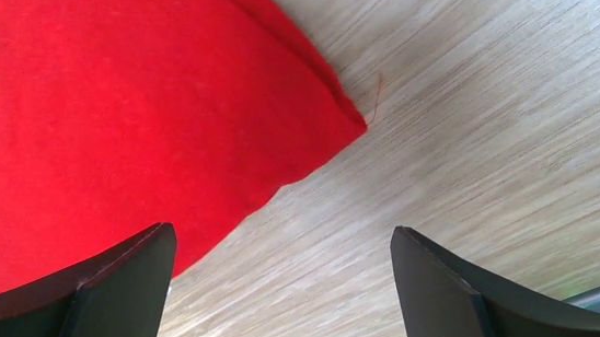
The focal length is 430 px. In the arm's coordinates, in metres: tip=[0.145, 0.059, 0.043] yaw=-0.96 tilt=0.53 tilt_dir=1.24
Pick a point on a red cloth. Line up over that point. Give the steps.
Red cloth: at (127, 88)
Where the gripper would land: (310, 193)
Error right in the image ≈ -0.081 m
Error up in the image ≈ 0.040 m
Image right, in the arm's axes = (cos(yaw), sin(yaw)) = (cos(-0.96), sin(-0.96)) = (0.574, -0.819)
Image up, in the arm's axes = (-sin(yaw), cos(yaw)) = (0.819, 0.574)
Move = error right × image right + error up × image up = -0.081 × (0.574, -0.819) + 0.040 × (0.819, 0.574) = (-0.014, 0.089) m
Target = tip + move = (0.145, 0.059) + (-0.014, 0.089) = (0.131, 0.148) m
Distance to move = √((-0.014)² + 0.089²) = 0.090 m
Lined up before moving (within 0.02 m)? 0.090 ≥ 0.02, so no
